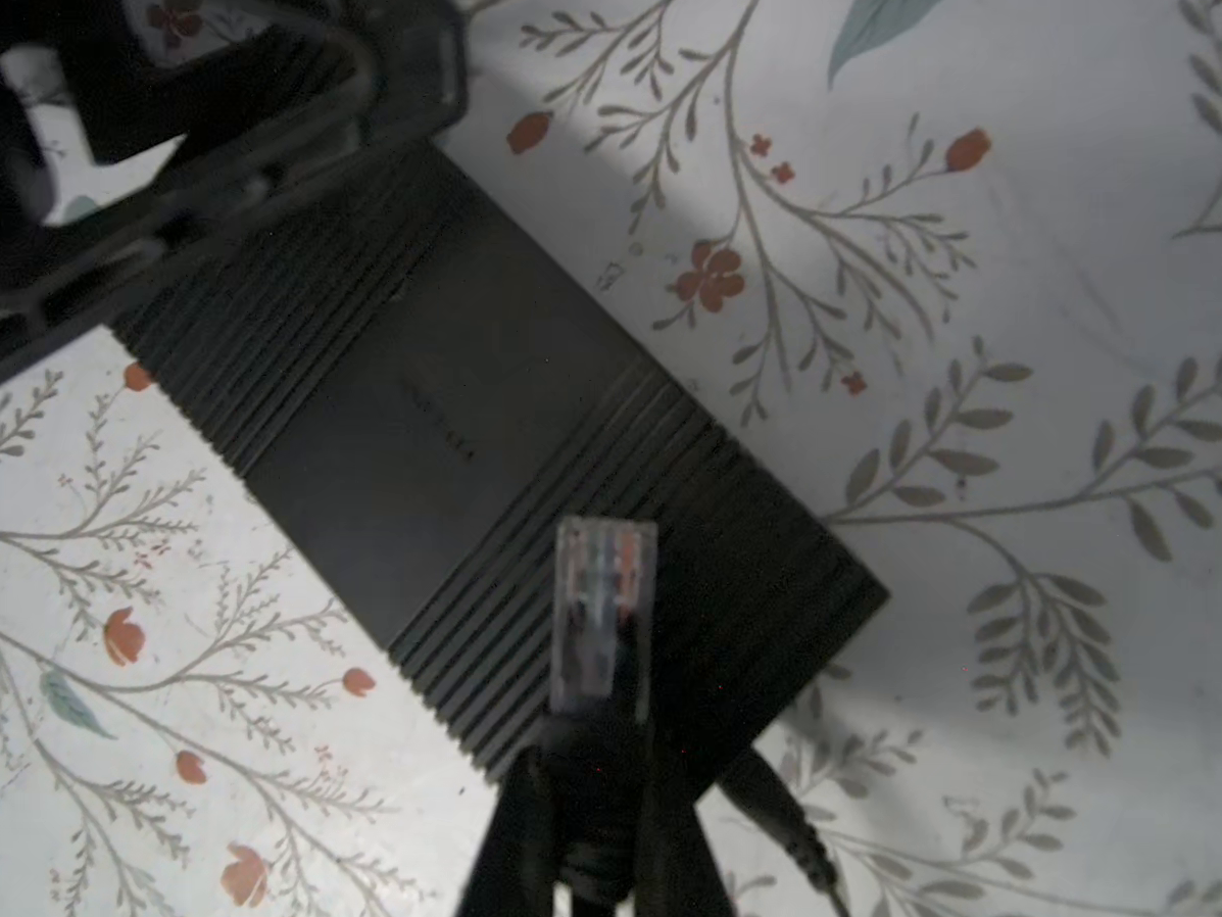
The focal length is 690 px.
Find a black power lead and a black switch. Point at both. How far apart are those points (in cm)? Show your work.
Black power lead: pixel (778, 820), depth ≈ 12.4 cm
Black switch: pixel (461, 391), depth ≈ 11.5 cm
Gap across the image ≈ 9.1 cm
Depth gap = 12.4 - 11.5 = 0.9 cm
Total distance = √(gap across the image² + depth gap²) = √(9.1² + 0.9²) = 9.1 cm
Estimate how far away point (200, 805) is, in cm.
15.0
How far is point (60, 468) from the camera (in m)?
0.16
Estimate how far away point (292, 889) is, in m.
0.14
